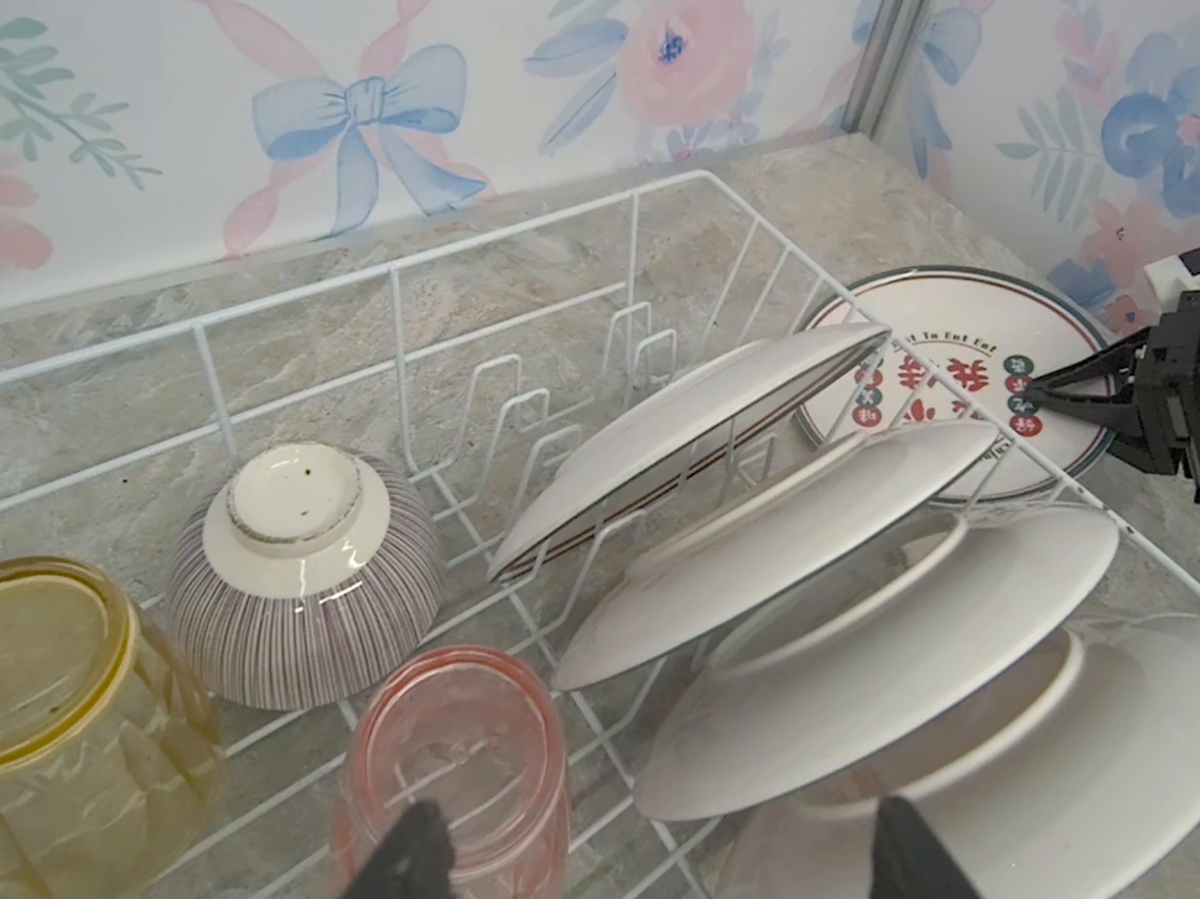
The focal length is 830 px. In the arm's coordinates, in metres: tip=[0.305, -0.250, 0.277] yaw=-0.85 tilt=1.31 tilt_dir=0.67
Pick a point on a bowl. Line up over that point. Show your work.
Bowl: pixel (308, 581)
Where the gripper would land: below the image
Gap right in the image ≈ -0.100 m
Gap up in the image ≈ 0.153 m
Image right, in the arm's axes = (cos(yaw), sin(yaw)) = (cos(-0.85), sin(-0.85)) = (0.660, -0.751)
Image up, in the arm's axes = (-sin(yaw), cos(yaw)) = (0.751, 0.660)
Move = gap right * image right + gap up * image up = -0.100 * (0.660, -0.751) + 0.153 * (0.751, 0.660) = (0.049, 0.176) m
New position = tip + move = (0.305, -0.250) + (0.049, 0.176) = (0.354, -0.074) m
Length of the move = sqrt(0.049^2 + 0.176^2) = 0.183 m
Already lined up (within 0.02 m)? 0.183 >= 0.02, so no
